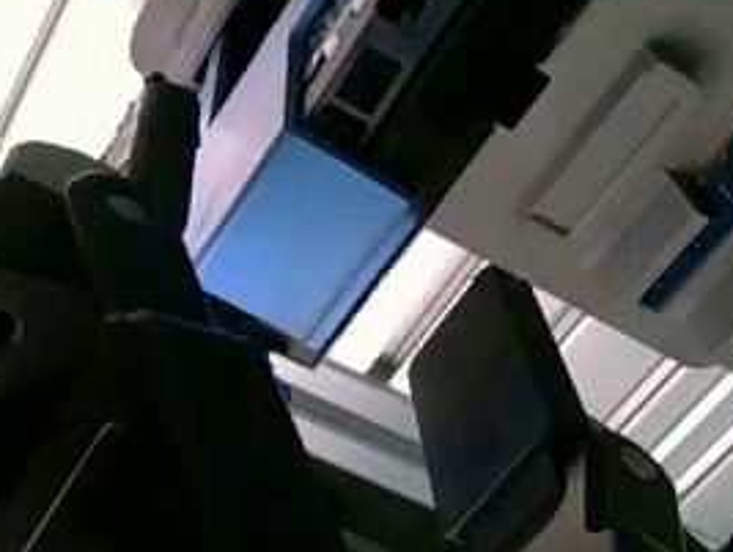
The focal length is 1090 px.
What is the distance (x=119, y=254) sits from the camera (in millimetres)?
104

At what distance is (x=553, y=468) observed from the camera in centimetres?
12.3

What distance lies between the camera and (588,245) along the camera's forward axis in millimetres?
319

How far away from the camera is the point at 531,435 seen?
0.13 m

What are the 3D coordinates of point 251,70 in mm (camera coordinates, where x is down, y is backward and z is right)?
(-34, -182, -20)

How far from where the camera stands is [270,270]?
0.15m

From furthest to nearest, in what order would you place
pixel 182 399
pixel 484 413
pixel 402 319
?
pixel 402 319 > pixel 484 413 > pixel 182 399

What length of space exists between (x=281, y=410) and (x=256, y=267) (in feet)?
0.19

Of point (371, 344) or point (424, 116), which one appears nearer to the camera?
point (424, 116)

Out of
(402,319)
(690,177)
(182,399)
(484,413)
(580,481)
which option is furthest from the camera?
(402,319)

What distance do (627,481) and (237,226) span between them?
0.06m

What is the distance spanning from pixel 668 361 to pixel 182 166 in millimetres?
262

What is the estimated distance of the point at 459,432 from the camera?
14.2cm

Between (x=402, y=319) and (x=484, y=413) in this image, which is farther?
(x=402, y=319)

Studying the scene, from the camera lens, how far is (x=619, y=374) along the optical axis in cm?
36.0

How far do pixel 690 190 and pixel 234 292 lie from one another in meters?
0.20

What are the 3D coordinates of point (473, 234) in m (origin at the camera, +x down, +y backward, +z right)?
(-0.012, -0.320, 0.030)

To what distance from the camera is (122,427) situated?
8.9 cm

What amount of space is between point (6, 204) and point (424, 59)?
0.06 meters

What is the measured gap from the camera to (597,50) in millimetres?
292

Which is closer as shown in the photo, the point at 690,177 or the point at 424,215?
the point at 424,215

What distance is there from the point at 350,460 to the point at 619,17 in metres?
0.17

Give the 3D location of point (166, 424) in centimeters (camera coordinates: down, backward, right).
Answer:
(1.2, -8.3, -1.6)
